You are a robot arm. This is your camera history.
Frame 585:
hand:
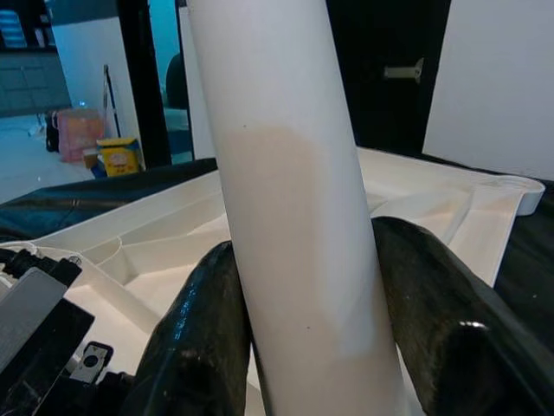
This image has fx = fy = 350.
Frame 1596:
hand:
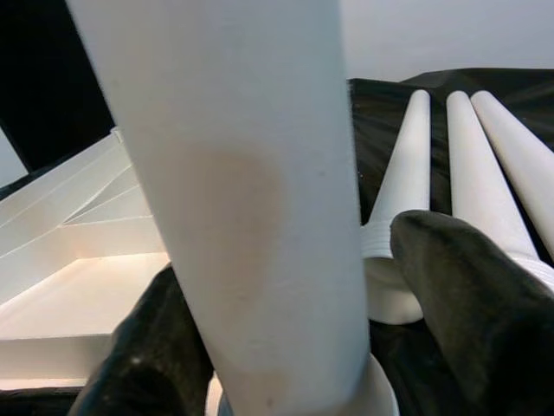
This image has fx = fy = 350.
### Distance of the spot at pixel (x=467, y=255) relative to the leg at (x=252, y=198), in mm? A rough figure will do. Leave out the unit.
44

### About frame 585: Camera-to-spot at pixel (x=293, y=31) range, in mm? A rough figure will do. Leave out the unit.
74

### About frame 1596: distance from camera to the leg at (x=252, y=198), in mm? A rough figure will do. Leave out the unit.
55

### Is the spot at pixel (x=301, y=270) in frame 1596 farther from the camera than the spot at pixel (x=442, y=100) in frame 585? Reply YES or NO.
NO

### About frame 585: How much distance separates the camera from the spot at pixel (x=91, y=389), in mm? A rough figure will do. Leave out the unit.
152

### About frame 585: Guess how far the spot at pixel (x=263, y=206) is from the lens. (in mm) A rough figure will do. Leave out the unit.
74

